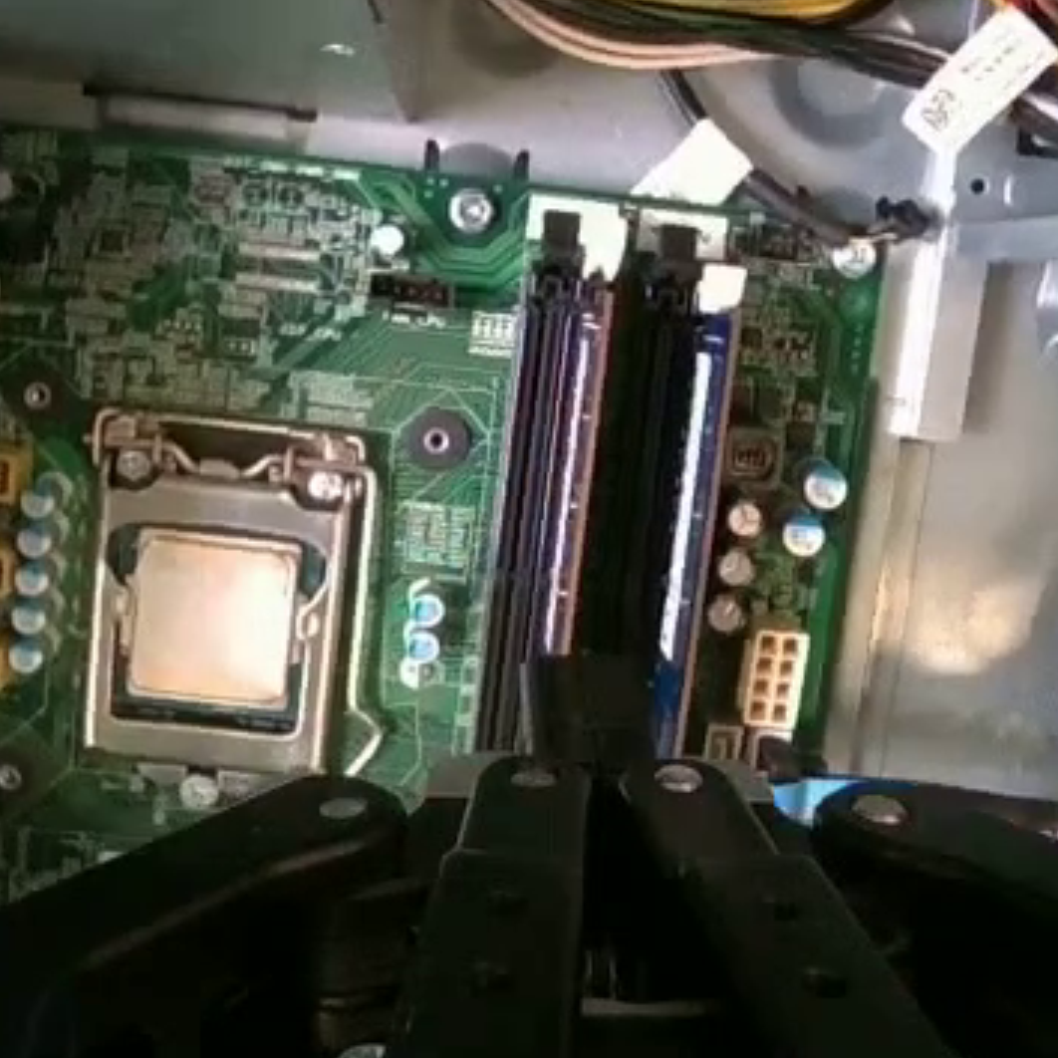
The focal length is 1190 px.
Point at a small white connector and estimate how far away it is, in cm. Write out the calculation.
Location: (775, 653)
Opposite edges: (767, 727), (777, 632)
Span in the image = √((777 - 767)² + (727 - 632)²) = 96 px
Real span ≈ 1.8 cm
Distance = focal length · real span / span in the image = 1190 · 1.8 / 96 = 22.3 cm
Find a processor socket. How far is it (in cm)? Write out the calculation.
Location: (237, 533)
Opposite edges: (207, 767), (241, 422)
Span in the image = √((241 - 207)² + (767 - 422)²) = 347 px
Real span ≈ 6.6 cm
Distance = focal length · real span / span in the image = 1190 · 6.6 / 347 = 22.6 cm
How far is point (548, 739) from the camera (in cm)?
13.9
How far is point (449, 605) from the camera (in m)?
0.23
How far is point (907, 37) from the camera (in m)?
0.22
